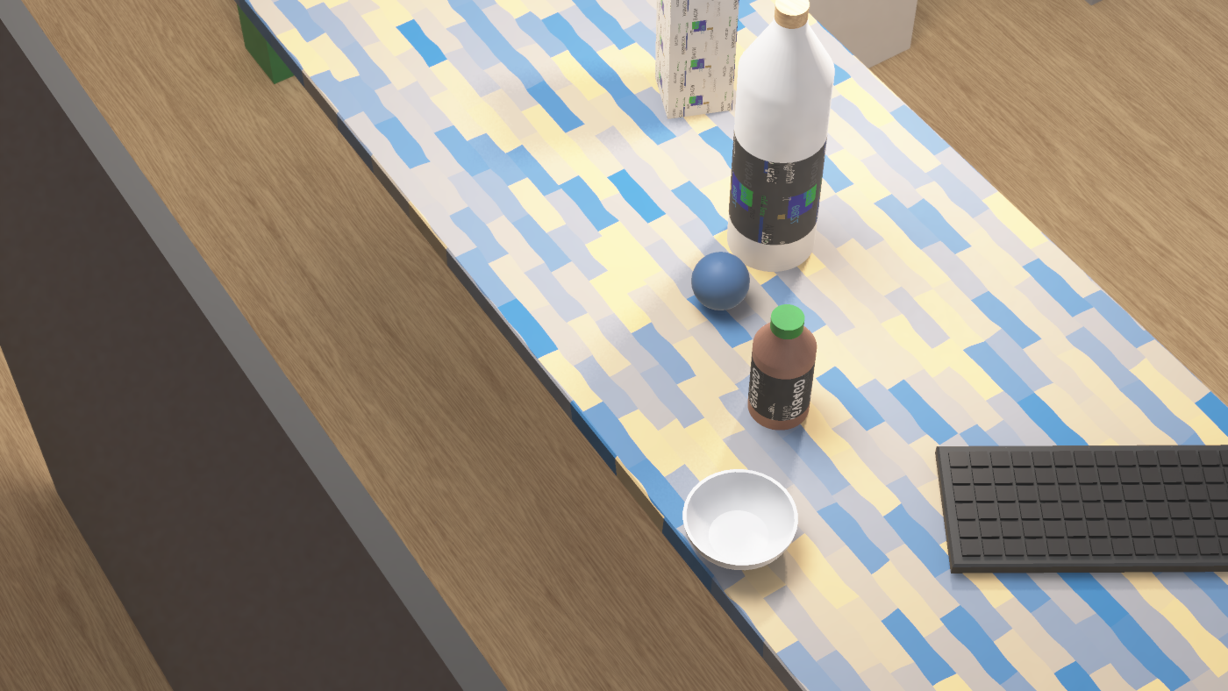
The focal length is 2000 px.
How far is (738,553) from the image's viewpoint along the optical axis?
1.763 meters

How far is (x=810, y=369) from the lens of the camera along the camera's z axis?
1799 mm

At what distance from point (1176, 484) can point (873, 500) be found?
27.3cm

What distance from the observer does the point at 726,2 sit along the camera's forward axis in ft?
6.531

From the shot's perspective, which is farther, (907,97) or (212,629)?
(907,97)

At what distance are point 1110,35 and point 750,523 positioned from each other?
194.2 cm

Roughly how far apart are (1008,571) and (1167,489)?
0.170 meters

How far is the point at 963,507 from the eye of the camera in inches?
69.99

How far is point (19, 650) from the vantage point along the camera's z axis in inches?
105.87

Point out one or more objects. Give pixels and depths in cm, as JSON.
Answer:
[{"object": "bowl", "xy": [739, 519], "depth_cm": 178.5}, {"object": "bottle", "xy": [781, 370], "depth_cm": 178.1}]

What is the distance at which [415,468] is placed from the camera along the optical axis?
2.874 meters

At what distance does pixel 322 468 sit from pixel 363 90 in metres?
1.022

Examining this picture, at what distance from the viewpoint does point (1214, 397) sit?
1.875 m

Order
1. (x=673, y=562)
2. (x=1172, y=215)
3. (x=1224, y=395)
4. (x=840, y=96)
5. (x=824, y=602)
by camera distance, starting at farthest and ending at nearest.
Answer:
1. (x=1172, y=215)
2. (x=1224, y=395)
3. (x=673, y=562)
4. (x=840, y=96)
5. (x=824, y=602)

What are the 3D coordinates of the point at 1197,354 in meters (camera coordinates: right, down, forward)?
(0.879, 0.014, 3.004)

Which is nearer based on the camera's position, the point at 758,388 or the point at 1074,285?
the point at 758,388

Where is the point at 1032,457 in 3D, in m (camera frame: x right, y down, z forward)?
(0.381, 0.102, 1.813)

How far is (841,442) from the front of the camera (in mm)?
1843
